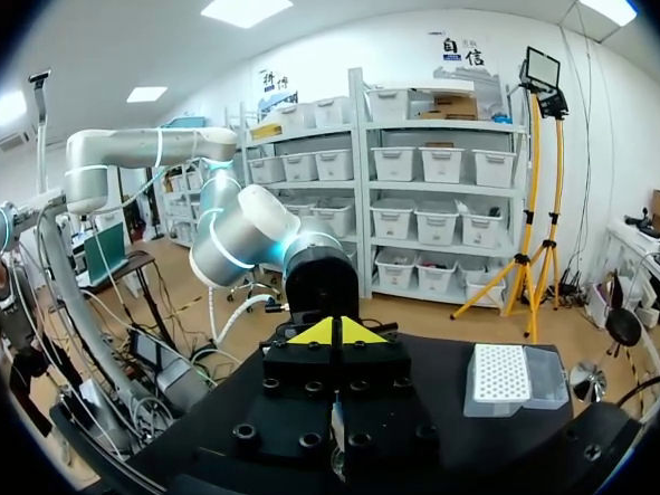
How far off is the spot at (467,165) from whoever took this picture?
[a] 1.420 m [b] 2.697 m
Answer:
a
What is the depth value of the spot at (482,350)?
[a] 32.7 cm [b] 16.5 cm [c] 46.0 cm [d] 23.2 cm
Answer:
a
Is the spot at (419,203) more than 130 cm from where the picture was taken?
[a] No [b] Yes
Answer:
b
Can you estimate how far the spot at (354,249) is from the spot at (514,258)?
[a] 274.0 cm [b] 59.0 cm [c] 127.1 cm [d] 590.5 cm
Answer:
c
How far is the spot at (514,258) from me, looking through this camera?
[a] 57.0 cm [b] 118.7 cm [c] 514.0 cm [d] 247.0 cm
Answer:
b
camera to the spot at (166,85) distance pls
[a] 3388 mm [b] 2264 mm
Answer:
b
